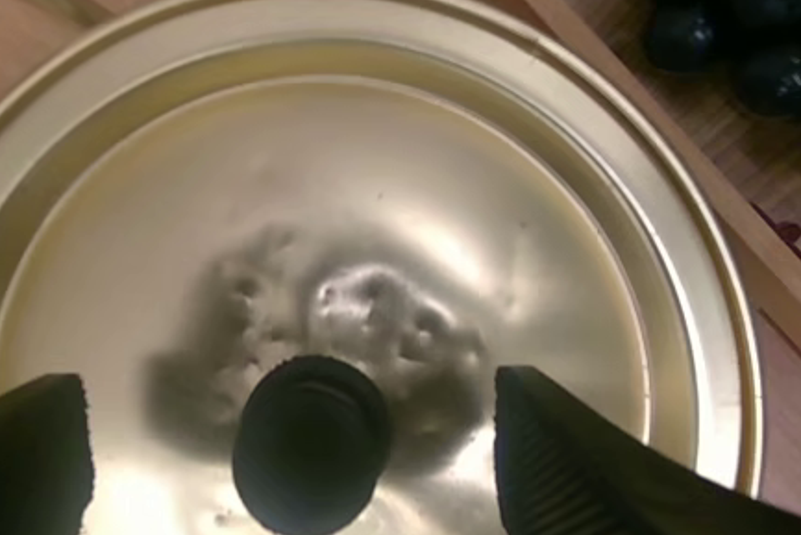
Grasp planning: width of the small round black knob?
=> 0.024 metres
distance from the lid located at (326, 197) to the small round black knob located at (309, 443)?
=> 0.048 metres
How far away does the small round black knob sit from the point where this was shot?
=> 0.112 metres
